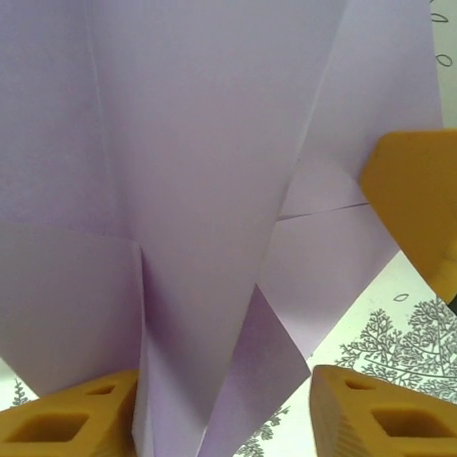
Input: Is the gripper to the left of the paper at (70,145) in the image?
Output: no
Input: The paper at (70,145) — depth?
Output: 3.5 in
